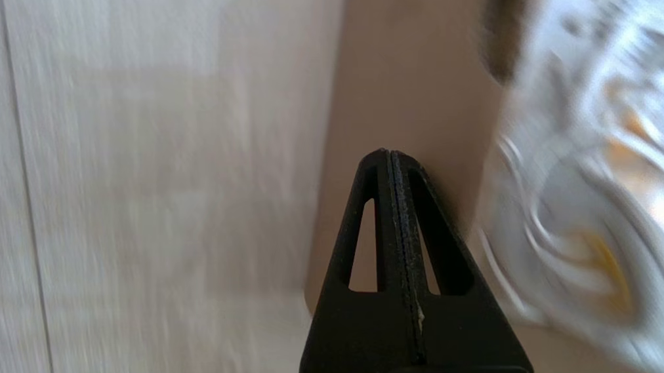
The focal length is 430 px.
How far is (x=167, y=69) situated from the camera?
191 mm

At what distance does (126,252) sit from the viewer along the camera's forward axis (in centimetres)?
21.7

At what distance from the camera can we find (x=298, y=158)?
0.22 meters

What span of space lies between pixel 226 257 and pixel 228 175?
0.160 feet

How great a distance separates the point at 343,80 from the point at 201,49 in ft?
0.21

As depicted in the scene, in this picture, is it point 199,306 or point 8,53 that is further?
point 199,306

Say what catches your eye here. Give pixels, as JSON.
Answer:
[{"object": "blurred sneaker", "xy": [621, 171]}, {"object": "cardboard wall", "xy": [405, 73]}]

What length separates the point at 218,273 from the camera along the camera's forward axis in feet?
0.78

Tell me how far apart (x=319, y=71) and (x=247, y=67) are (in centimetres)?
3.4

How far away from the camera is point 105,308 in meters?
0.23

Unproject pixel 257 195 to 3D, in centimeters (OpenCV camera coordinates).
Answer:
(-3.9, 0.5, 22.4)

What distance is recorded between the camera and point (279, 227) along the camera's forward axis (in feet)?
0.77

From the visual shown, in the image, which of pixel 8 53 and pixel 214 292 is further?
pixel 214 292

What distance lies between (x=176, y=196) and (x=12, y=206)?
0.07m

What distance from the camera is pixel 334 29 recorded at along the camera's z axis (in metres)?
0.20

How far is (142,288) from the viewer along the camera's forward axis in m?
0.23

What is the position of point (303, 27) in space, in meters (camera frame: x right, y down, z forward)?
(-0.013, -0.075, 0.200)
